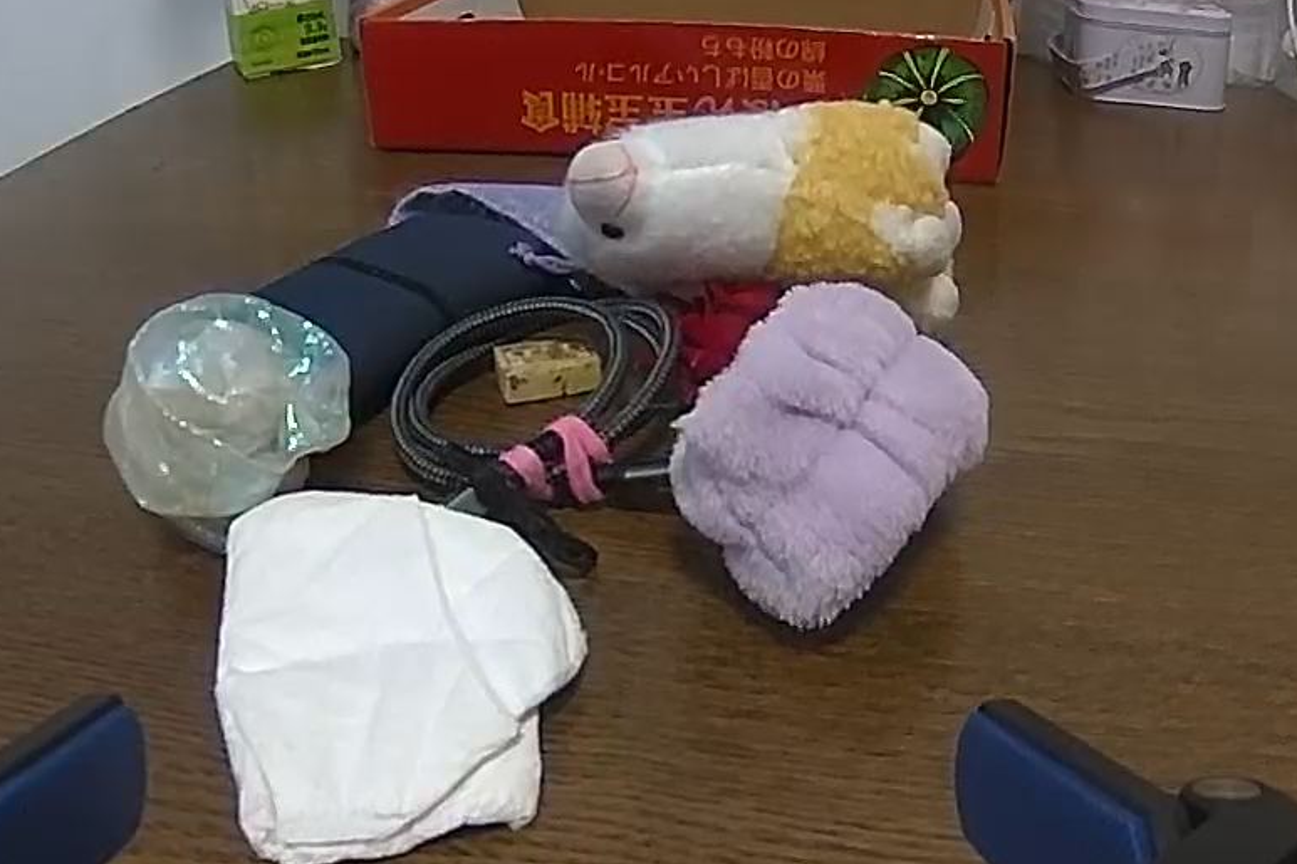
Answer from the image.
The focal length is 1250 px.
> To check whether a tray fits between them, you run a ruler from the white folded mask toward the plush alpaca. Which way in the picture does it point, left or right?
right
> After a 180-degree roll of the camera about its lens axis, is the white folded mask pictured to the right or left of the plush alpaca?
right
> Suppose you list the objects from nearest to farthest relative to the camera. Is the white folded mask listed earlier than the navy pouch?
yes
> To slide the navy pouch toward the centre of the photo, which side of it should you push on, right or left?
left
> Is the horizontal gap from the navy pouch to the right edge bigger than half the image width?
yes
